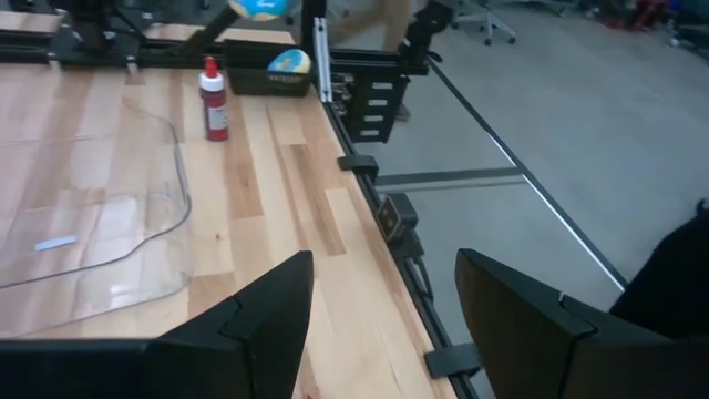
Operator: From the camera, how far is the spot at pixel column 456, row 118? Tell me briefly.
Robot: About 2.50 m from the camera.
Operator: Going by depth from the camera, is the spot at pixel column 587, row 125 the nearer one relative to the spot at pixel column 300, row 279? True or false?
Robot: false
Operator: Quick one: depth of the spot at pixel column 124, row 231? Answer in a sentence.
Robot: I'd estimate 0.40 m.
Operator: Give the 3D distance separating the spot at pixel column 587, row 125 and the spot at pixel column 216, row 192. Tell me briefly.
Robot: About 3.10 m apart.
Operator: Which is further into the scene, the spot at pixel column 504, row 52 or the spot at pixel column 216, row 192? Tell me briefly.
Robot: The spot at pixel column 504, row 52, by depth.
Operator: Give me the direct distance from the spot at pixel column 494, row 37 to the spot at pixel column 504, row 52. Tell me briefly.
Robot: Roughly 0.37 m in a straight line.
